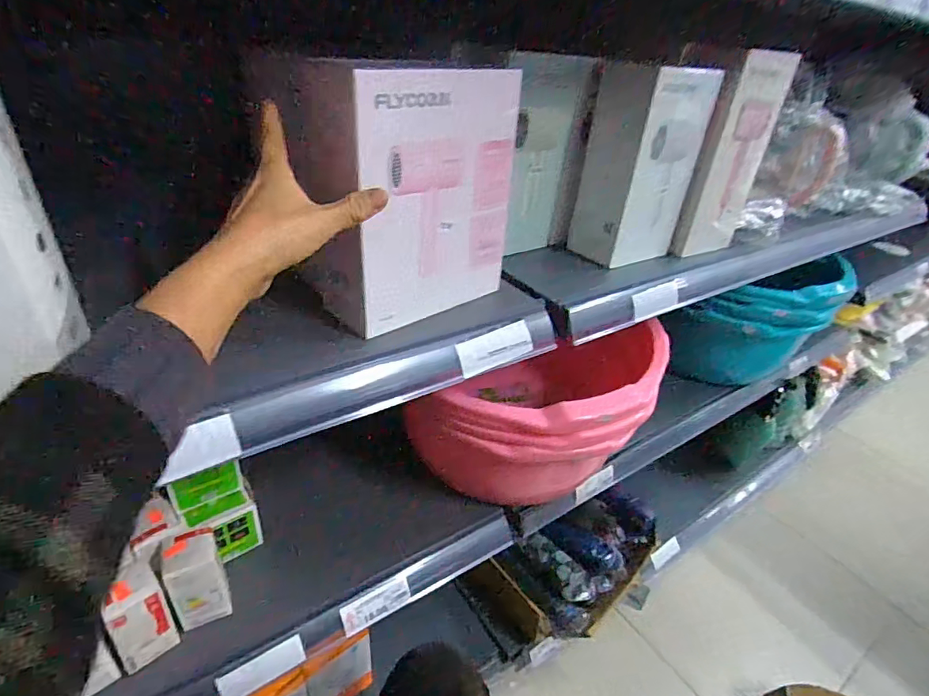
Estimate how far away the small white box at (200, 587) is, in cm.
57.2
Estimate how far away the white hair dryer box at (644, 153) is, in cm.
65.6
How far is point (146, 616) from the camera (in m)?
0.51
